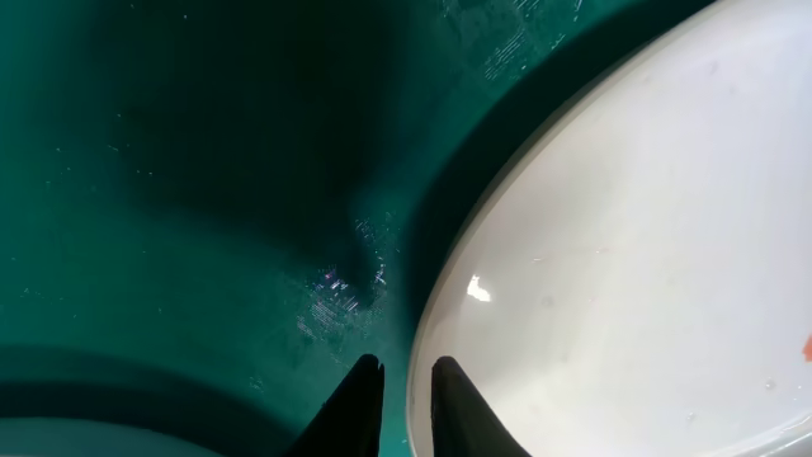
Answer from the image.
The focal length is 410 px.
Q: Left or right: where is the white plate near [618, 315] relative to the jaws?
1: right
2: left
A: 1
